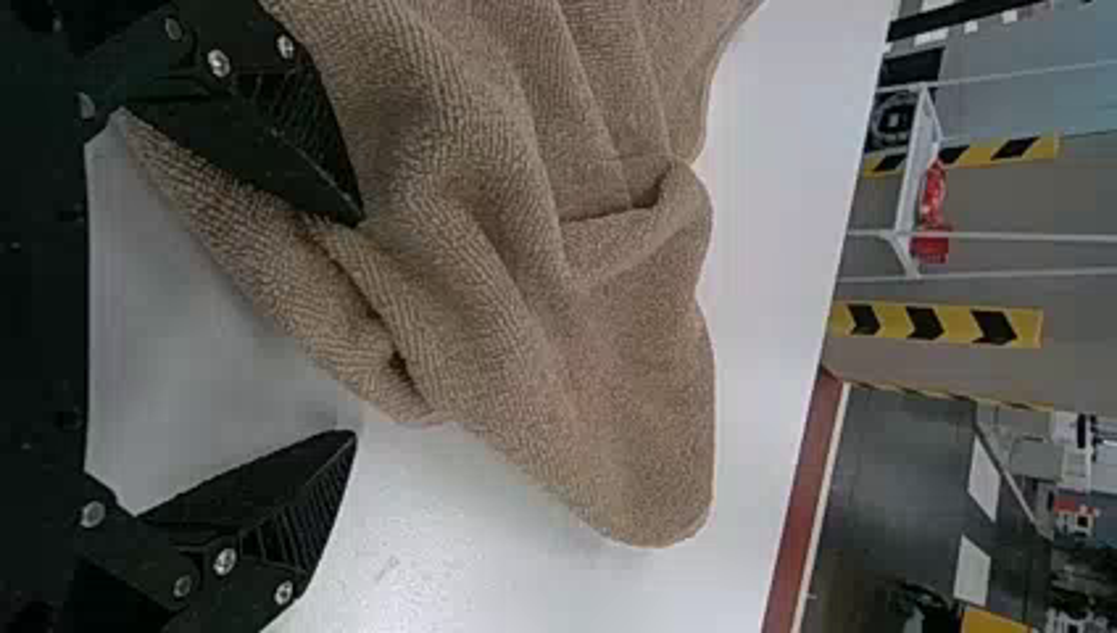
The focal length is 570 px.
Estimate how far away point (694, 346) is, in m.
0.27
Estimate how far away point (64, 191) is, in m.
0.10
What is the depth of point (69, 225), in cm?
9.7
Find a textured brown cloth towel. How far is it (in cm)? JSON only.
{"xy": [493, 309], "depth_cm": 18.9}
